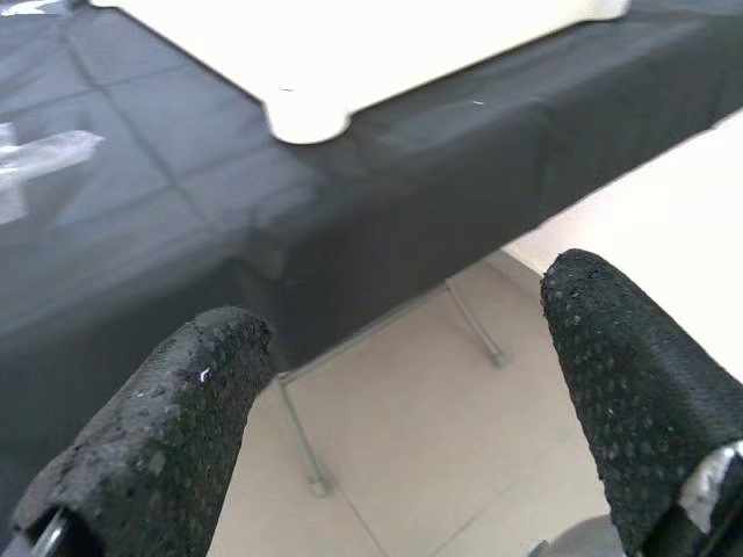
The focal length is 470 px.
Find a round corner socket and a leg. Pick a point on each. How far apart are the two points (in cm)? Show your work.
Round corner socket: pixel (303, 118), depth ≈ 31.5 cm
Leg: pixel (499, 356), depth ≈ 101.8 cm
Offset in the image plane ≈ 41.8 cm
Depth offset = 101.8 - 31.5 = 70.3 cm
Straight-line distance = sqrt(offset in the image plane^2 + depth offset^2) = sqrt(41.8^2 + 70.3^2) = 81.8 cm
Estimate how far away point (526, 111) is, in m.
0.345
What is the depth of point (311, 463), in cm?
88.1
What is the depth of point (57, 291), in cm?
24.0
